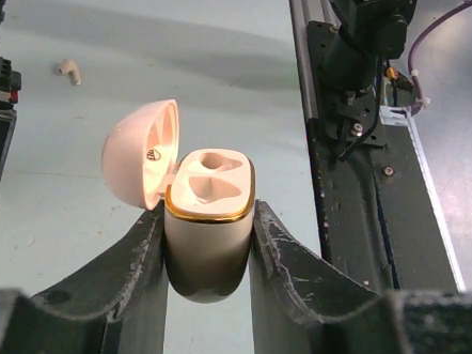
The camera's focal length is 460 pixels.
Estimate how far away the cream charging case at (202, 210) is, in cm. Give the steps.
Actual size ≈ 5.0 cm
Endpoints: (137, 109), (242, 272)
Apparent size = √((242 - 137)² + (272 - 109)²) = 194 px
Depth = focal length · actual size / apparent size = 460 · 5.0 / 194 = 11.9 cm
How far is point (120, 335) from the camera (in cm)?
7.0
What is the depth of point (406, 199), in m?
0.458
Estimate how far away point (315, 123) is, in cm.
50.0
